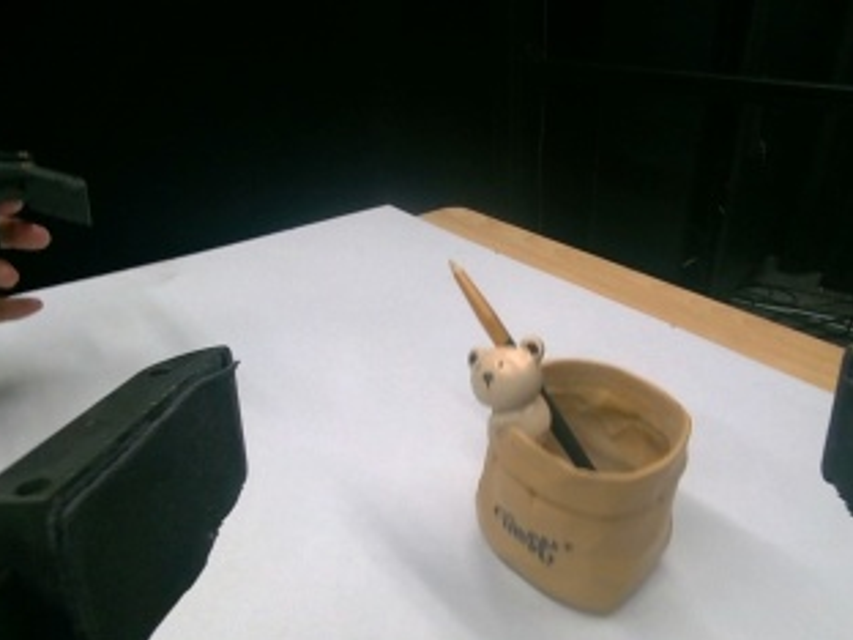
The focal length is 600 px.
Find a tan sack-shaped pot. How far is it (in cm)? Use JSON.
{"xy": [578, 523], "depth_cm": 21.7}
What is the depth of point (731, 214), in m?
1.571
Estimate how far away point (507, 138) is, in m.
1.507
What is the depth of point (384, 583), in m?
0.258
